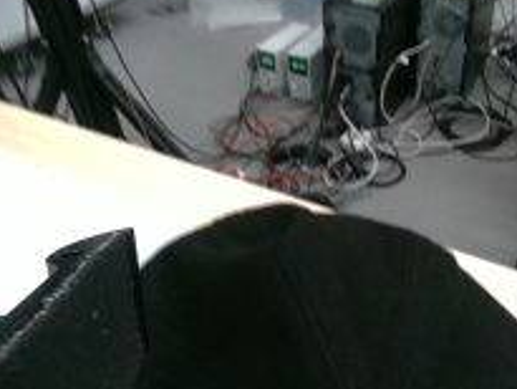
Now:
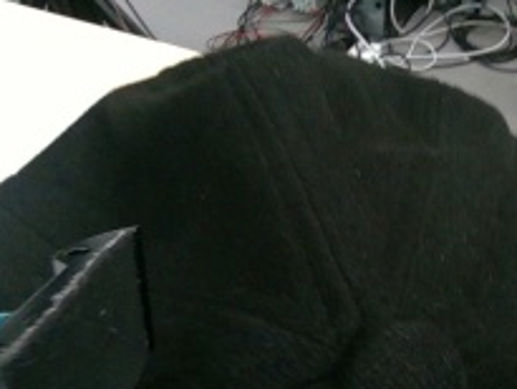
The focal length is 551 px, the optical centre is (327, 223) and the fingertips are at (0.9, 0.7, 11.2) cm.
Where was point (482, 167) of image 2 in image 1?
[440, 308]
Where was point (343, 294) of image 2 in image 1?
out of view
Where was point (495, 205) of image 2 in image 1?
[448, 337]
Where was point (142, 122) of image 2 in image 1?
[210, 275]
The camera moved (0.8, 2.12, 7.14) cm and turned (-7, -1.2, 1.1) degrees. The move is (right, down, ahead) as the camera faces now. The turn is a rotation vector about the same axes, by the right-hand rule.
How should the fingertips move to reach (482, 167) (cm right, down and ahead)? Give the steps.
Match in image 1: (440, 308)
Lens distortion: small
Without the rotation = (440, 308) rotated by (7, 1.2, -1.1) degrees = (452, 238)
Parallax in y = 238 - 167 = 71 px
Pixels from centre = 238 - 223 = 15 px
Depth = (focal length × move down - pixels from centre × move ahead) / parallax = (551 × 2.12 - 15 × 7.14) / 71 = (1168.12 - 107.1) / 71 = 1061.02 / 71 = 14.9 cm
Right of the camera = (x - centre x) × depth / focal length = (482 - 327) × 14.9 / 551 = 4.2 cm
Down from the camera = (y - centre y) × depth / focal length = (167 - 223) × 14.9 / 551 = -1.5 cm
Offset = (right, down, depth) - fingertips = (4.2, -1.5, 14.9) - (0.9, 0.7, 11.2) = (3.3, -2.2, 3.7) cm
Would the fingertips close on that exact spot? no
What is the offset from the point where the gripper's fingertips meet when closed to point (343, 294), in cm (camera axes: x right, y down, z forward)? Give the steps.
Match in image 1: out of view, so can't triangulate
Estimated depth ≈ 9.0 cm
Right of the camera = (x - centre x) × depth / focal length = (343 - 327) × 9.0 / 551 = 0.3 cm
Down from the camera = (y - centre y) × depth / focal length = (294 - 223) × 9.0 / 551 = 1.2 cm
Offset = (right, down, depth) - fingertips = (0.3, 1.2, 9.0) - (0.9, 0.7, 11.2) = (-0.6, 0.5, -2.2) cm
Would the fingertips close on that exact spot? yes
